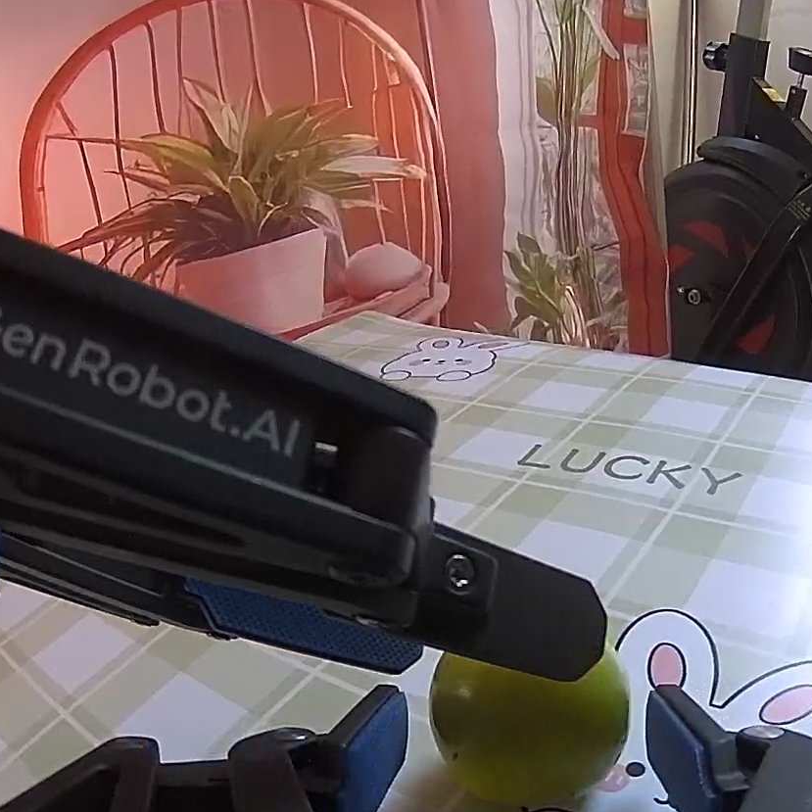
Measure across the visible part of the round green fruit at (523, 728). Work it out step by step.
Real size ≈ 3.7 cm
Edges: (433, 732), (627, 725)
Size in the image = sqrt((627 - 433)^2 + (732 - 725)^2) = 194 px
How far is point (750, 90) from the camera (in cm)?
96.6
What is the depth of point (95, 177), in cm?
47.7
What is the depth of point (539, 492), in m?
0.287
